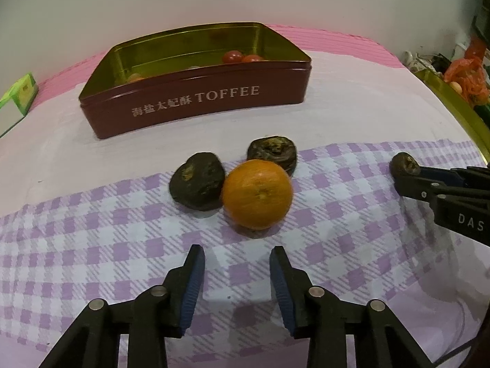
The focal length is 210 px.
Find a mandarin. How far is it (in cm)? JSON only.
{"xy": [256, 193], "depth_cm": 11.3}
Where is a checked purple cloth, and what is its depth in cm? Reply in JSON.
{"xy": [106, 221], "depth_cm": 13.6}
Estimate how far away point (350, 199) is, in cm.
14.9
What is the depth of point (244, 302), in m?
0.113
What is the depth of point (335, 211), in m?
0.144
